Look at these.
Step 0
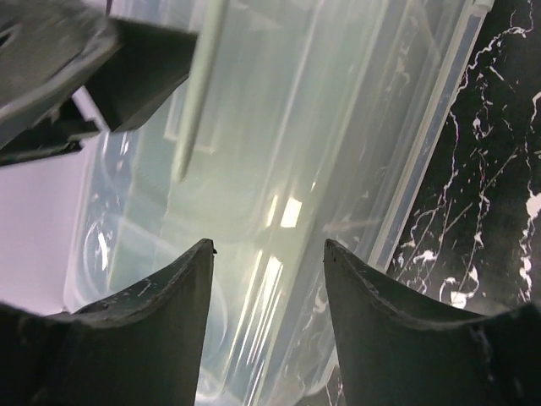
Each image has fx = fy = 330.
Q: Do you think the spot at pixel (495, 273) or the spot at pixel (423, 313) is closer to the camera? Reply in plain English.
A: Between the spot at pixel (495, 273) and the spot at pixel (423, 313), the lens is nearest to the spot at pixel (423, 313).
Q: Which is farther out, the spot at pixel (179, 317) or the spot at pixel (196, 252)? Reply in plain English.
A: From the camera's viewpoint, the farther of the spot at pixel (179, 317) and the spot at pixel (196, 252) is the spot at pixel (196, 252).
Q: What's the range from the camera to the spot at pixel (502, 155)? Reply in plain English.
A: In this image, the depth of the spot at pixel (502, 155) is roughly 28.9 cm.
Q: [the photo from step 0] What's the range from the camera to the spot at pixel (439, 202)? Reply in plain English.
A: From where the picture was taken, the spot at pixel (439, 202) is about 31.7 cm away.
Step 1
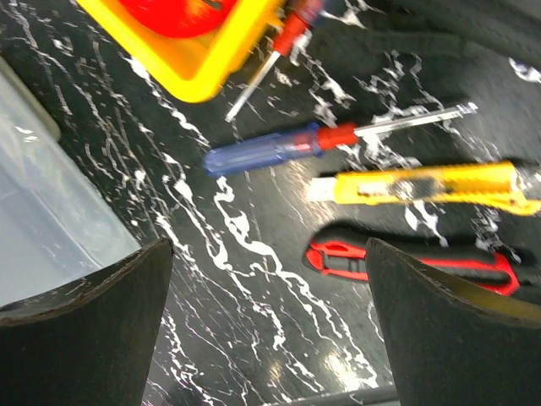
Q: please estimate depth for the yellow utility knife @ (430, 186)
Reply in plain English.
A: The z-distance from the camera to the yellow utility knife @ (430, 186) is 21.3 cm.
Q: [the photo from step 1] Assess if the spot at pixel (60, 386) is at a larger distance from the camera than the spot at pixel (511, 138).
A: No.
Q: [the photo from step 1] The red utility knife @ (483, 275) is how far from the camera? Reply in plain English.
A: Relative to the camera, the red utility knife @ (483, 275) sits at a depth of 22.2 cm.
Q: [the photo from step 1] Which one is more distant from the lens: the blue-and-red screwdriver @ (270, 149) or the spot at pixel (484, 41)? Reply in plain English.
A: Between the spot at pixel (484, 41) and the blue-and-red screwdriver @ (270, 149), the one that lies farther from the camera is the blue-and-red screwdriver @ (270, 149).
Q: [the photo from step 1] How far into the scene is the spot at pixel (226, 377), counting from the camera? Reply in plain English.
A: The range from the camera to the spot at pixel (226, 377) is 38.7 cm.
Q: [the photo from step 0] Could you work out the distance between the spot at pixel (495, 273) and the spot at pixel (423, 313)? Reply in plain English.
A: Measured in 3D, the distance from the spot at pixel (495, 273) to the spot at pixel (423, 313) is 27.9 cm.
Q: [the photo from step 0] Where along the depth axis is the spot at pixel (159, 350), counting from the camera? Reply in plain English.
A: The z-distance from the camera to the spot at pixel (159, 350) is 7.6 cm.
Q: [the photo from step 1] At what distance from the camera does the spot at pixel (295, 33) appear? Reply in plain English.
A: From where the picture was taken, the spot at pixel (295, 33) is about 20.3 cm away.
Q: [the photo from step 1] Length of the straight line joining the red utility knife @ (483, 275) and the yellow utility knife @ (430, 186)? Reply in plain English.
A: The distance of the red utility knife @ (483, 275) from the yellow utility knife @ (430, 186) is about 7.3 cm.
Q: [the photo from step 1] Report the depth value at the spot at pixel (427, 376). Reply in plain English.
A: The spot at pixel (427, 376) has a depth from the camera of 9.1 cm.
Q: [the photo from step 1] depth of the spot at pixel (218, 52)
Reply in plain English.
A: Along the camera's viewing axis, the spot at pixel (218, 52) is 17.5 cm out.
